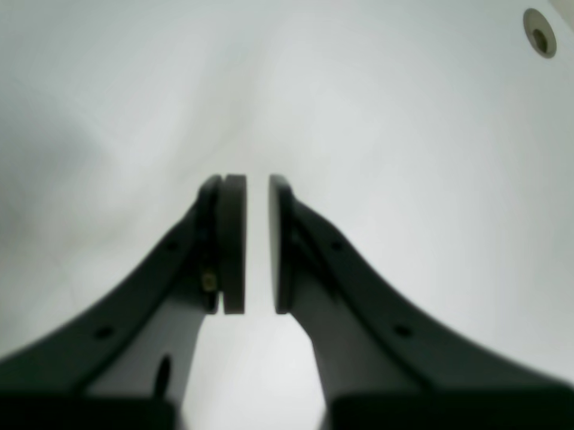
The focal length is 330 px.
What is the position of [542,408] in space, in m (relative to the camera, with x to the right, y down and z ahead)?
(0.030, 0.023, 0.041)

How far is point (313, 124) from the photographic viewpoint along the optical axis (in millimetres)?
288

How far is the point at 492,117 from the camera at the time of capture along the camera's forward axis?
38.9cm

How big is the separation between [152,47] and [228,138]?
0.086 meters

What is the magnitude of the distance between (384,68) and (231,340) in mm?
285

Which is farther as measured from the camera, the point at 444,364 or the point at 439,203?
the point at 439,203

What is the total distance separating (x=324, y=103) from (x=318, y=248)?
24.0 cm

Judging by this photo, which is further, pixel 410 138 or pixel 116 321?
pixel 410 138

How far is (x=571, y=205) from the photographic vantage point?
44.0 centimetres

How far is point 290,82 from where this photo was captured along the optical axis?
0.282 m

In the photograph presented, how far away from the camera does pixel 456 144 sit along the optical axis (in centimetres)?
36.1

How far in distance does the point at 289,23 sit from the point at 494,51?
10.42 inches

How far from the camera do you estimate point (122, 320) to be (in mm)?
58

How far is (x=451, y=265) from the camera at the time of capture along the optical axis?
1.123ft

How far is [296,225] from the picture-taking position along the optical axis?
9.2cm

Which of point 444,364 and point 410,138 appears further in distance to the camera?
point 410,138

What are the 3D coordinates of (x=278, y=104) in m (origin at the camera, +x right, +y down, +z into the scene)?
(-0.008, -0.092, 0.275)

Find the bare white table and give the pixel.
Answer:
[410, 149]
